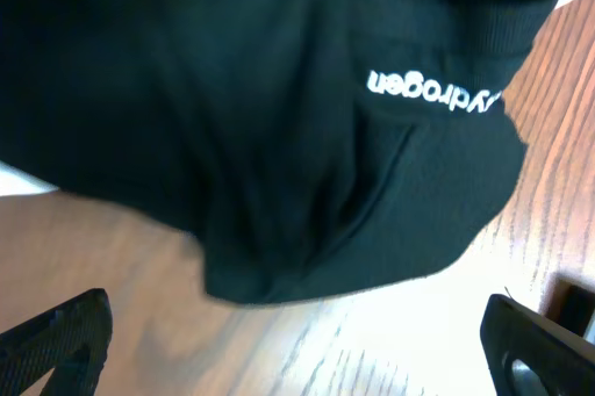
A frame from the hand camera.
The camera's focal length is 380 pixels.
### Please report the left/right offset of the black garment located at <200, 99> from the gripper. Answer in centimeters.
Around 5 cm left.

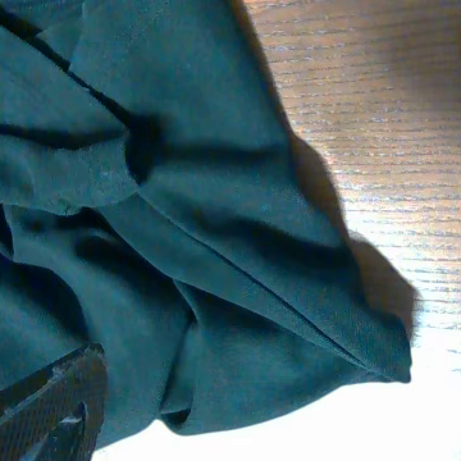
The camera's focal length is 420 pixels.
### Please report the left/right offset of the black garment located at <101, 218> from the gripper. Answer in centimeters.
Around 10 cm left.

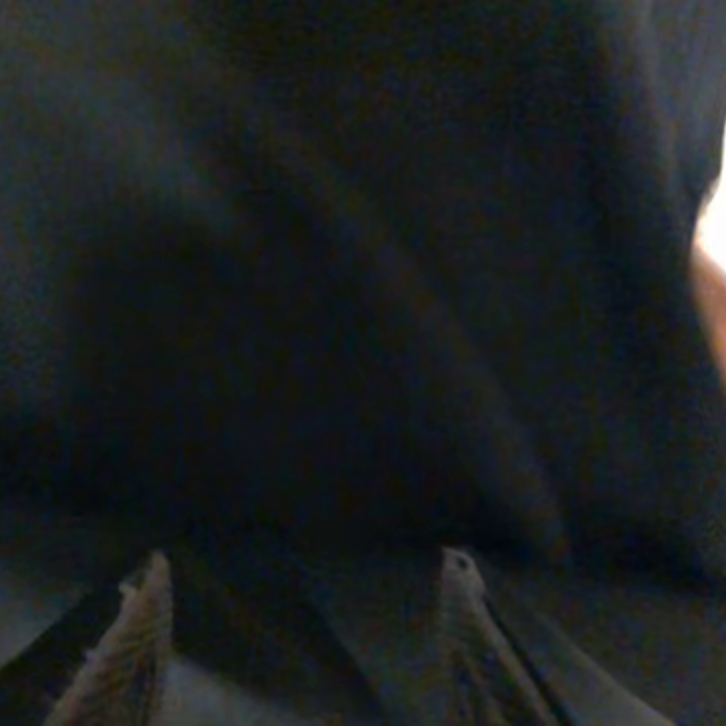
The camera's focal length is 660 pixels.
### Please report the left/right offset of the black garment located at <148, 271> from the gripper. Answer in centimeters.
Around 3 cm left.

